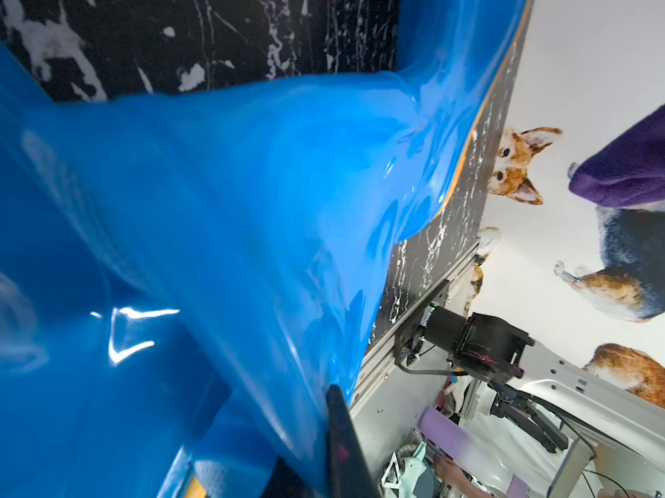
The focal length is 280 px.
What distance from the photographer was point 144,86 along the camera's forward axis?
0.11m

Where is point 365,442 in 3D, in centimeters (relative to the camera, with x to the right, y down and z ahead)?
(5.4, 30.4, 47.7)

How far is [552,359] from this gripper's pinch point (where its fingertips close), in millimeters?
443

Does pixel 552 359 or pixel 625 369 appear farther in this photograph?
pixel 625 369

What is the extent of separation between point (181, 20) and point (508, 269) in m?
0.77

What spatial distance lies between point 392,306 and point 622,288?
506 mm

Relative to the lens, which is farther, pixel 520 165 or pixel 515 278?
pixel 515 278

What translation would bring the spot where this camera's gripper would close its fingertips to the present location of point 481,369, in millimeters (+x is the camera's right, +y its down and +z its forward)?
(226, 119, 334)

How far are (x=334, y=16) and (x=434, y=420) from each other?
2.896ft

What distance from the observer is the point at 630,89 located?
481 mm

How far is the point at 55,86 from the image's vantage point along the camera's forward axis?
3.67 inches

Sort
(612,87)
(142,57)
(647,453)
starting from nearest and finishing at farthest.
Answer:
1. (142,57)
2. (647,453)
3. (612,87)

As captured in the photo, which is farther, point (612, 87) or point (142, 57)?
point (612, 87)

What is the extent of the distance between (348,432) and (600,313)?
0.76m

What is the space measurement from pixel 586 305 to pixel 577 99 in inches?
15.21

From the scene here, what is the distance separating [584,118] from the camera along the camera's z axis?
0.52m

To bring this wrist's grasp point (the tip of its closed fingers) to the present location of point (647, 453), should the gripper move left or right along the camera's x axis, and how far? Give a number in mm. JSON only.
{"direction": "right", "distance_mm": 362}

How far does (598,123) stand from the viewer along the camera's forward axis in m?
0.52

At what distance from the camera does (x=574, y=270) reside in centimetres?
60.5

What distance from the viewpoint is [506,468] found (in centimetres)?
68.7

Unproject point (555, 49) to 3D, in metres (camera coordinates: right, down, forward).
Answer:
(0.403, -0.341, 0.517)

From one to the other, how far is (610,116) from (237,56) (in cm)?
65.9

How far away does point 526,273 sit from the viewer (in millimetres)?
666

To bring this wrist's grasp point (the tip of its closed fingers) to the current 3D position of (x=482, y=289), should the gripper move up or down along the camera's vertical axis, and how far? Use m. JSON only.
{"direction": "down", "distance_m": 0.048}

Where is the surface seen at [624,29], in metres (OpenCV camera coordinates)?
(0.469, -0.332, 0.464)

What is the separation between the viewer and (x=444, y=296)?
556mm

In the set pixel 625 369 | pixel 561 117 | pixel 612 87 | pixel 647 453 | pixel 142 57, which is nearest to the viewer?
pixel 142 57
